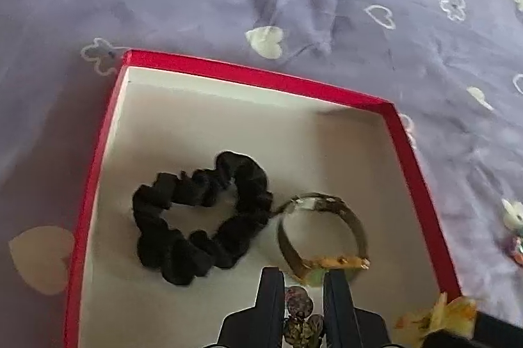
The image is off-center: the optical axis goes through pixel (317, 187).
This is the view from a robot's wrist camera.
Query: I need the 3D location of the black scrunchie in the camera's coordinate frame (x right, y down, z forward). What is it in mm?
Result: [-60, 38, 186]
